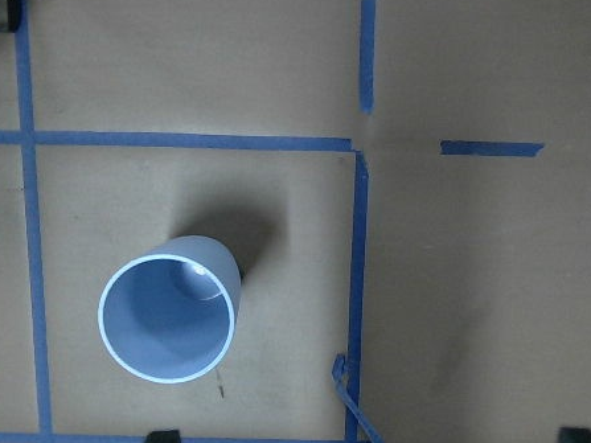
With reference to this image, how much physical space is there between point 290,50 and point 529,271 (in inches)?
9.33

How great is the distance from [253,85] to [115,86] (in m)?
0.096

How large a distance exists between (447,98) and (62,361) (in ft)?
1.145

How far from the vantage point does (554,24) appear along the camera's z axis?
409mm

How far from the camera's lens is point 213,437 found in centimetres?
48.8

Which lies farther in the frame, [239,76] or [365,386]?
[365,386]

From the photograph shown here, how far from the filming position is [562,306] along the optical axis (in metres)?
0.451

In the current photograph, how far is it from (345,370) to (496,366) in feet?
0.379

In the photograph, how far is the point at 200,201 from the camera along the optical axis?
1.470 feet

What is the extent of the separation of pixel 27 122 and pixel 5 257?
102 mm

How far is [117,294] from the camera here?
374 mm

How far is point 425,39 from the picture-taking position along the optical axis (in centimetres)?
41.5

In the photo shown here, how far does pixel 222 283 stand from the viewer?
360 millimetres

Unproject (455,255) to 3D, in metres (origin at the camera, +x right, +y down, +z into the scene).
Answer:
(0.118, 0.025, 0.447)

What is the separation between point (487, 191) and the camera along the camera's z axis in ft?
1.428

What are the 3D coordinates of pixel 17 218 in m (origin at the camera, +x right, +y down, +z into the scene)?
(-0.202, -0.002, 0.457)

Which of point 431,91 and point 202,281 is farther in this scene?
point 202,281

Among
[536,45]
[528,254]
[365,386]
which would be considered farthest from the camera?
[365,386]

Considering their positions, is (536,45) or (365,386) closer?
(536,45)

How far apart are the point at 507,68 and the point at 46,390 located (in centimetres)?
42.0

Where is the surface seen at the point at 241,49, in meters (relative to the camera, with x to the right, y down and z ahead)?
(-0.037, -0.119, 0.423)

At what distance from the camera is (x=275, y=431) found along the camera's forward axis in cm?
48.5

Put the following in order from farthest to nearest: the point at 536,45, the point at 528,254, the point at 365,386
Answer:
the point at 365,386 > the point at 528,254 > the point at 536,45
